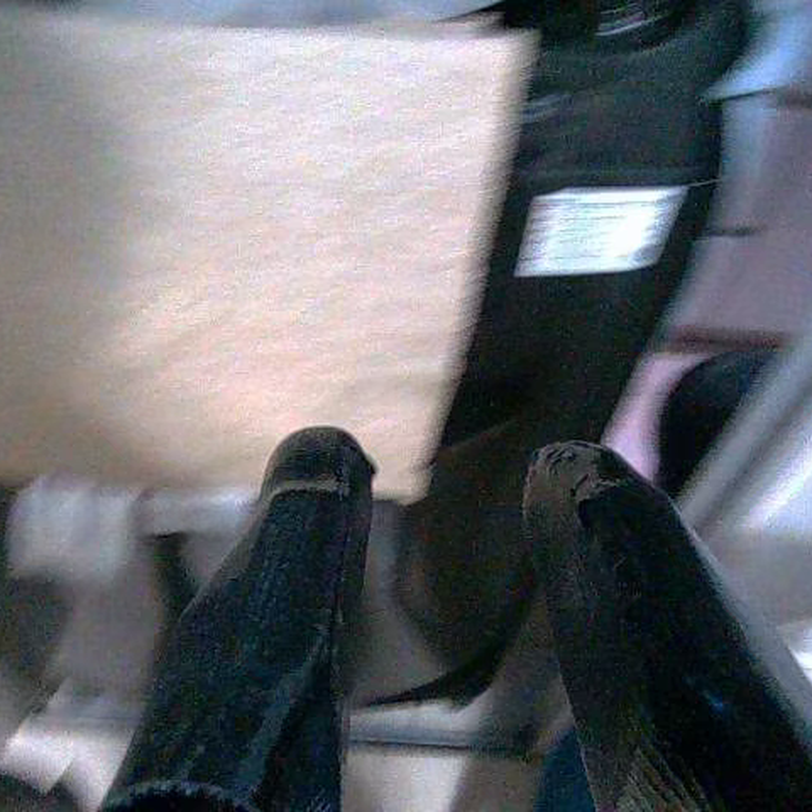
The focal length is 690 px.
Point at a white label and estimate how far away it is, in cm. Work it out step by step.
Pixel: (596, 230)
Edges: (523, 233), (671, 228)
Size in the image = √((671 − 523)² + (233 − 228)²) = 148 px
Actual size ≈ 7.0 cm
Depth = focal length × actual size / size in the image = 690 × 7.0 / 148 = 32.6 cm
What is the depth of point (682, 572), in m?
0.065
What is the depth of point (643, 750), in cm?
6.0
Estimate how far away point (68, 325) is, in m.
0.328
